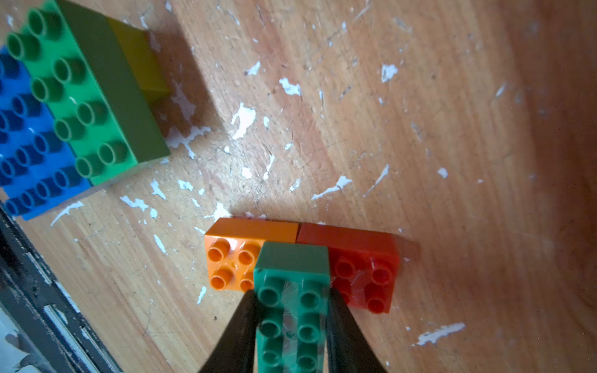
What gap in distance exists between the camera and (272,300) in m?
0.08

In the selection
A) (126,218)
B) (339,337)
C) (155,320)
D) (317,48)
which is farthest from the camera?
(155,320)

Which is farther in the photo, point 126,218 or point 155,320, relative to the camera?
point 155,320

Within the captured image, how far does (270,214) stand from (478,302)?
0.397 feet

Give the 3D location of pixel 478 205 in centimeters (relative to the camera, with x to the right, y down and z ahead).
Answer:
(8.8, 1.0, 9.9)

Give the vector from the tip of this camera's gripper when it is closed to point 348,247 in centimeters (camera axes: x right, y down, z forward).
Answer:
(2.6, -2.1, 0.6)

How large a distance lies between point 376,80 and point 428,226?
73 mm

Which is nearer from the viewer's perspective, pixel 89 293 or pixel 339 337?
pixel 339 337

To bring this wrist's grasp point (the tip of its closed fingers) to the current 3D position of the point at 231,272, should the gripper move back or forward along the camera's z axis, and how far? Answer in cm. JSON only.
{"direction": "forward", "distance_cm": 1.9}

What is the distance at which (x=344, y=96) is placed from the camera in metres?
0.10

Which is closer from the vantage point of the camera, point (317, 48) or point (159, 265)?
point (317, 48)

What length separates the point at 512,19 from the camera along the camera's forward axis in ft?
0.26

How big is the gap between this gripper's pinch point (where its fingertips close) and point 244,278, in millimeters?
29

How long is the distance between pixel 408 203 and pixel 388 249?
2.4 centimetres

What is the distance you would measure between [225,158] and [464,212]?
0.13m

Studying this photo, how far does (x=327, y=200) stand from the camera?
0.379 ft

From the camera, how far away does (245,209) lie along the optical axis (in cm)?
12.9

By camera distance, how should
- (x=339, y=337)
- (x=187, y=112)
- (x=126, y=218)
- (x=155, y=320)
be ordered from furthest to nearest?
(x=155, y=320) > (x=126, y=218) > (x=187, y=112) > (x=339, y=337)

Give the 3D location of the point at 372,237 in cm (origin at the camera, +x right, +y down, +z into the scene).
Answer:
(4.1, 2.7, 10.9)

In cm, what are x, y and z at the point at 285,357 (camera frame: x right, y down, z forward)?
(-0.3, 6.8, 8.7)

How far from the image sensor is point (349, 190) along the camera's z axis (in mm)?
111

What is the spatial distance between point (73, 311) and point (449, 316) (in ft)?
1.05

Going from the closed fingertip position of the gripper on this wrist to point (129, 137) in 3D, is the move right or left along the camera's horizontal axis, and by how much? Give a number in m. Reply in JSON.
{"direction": "left", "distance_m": 0.070}

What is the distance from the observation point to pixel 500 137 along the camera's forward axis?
9.0 centimetres

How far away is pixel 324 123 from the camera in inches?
4.13

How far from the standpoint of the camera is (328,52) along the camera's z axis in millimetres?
96

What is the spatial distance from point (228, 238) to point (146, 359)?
18.7 cm
